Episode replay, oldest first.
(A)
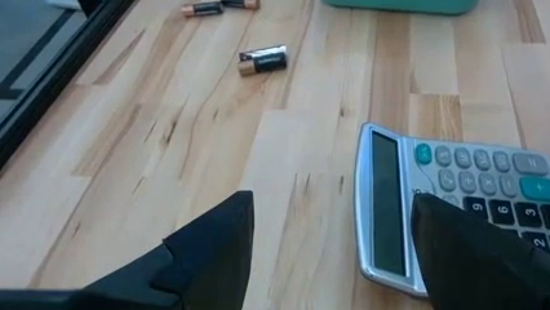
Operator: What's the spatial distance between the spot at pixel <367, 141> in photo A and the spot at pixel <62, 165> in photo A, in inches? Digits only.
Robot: 10.7
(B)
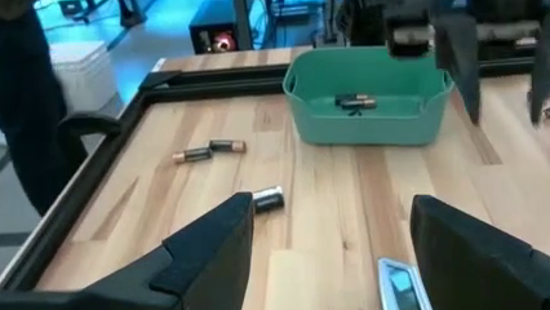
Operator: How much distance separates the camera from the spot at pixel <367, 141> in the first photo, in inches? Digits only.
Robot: 11.3
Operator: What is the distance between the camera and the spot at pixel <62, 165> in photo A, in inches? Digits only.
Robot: 15.0
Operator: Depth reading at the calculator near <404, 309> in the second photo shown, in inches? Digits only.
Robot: 11.8
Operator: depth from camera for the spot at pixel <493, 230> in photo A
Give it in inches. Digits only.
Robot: 3.1
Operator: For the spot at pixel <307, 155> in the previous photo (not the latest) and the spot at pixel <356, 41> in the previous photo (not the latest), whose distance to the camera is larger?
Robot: spot at pixel <356, 41> in the previous photo (not the latest)
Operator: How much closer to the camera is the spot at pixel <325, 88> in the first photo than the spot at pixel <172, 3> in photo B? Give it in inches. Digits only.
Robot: 152.5
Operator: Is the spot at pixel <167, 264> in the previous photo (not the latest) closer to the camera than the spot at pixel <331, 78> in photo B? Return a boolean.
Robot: True
